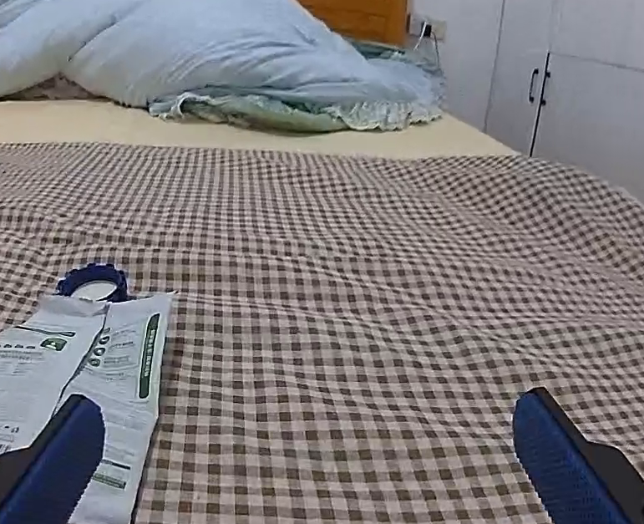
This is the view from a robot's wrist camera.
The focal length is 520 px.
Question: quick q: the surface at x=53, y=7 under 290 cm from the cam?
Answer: Yes.

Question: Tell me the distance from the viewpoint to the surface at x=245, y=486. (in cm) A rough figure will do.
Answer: 22

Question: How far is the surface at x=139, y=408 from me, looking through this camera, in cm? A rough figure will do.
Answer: 25

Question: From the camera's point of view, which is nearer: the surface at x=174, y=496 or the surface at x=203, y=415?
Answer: surface at x=174, y=496

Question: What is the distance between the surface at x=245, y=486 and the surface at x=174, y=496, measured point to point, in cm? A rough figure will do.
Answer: 3

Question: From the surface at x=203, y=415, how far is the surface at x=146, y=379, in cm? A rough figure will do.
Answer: 4

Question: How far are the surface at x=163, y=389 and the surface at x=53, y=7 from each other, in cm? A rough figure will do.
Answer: 144

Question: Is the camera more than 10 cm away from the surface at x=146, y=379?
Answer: Yes.

